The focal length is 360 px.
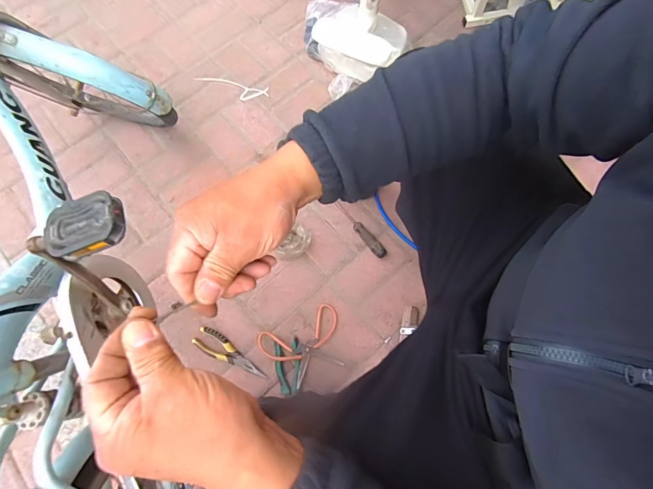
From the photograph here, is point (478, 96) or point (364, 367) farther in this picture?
point (364, 367)

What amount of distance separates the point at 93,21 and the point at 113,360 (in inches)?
53.58

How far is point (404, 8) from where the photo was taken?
108.2 cm

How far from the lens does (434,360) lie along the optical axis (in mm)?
395

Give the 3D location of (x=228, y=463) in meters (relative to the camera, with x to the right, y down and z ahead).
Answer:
(-0.060, 0.136, 0.222)

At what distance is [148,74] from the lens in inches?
42.98

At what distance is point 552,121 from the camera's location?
275 millimetres

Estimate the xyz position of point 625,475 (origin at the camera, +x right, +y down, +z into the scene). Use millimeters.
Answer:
(153, 118, 184)

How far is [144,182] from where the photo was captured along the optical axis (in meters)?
0.97

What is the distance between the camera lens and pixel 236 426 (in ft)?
0.75

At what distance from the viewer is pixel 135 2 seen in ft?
3.87

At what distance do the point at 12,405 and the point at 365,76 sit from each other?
1039 mm

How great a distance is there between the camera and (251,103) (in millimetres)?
1051

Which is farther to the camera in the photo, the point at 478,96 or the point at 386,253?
the point at 386,253

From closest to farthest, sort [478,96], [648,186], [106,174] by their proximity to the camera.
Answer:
[648,186], [478,96], [106,174]

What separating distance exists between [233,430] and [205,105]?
3.387 feet

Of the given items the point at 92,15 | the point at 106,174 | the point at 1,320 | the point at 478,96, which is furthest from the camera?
the point at 92,15

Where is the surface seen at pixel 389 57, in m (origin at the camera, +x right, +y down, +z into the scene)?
(0.175, -0.522, 1.004)

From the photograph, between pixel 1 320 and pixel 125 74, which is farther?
pixel 125 74

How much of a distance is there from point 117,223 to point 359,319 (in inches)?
22.88

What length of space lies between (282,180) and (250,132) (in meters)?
0.81

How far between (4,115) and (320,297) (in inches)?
26.82

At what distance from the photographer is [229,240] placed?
26.7 cm
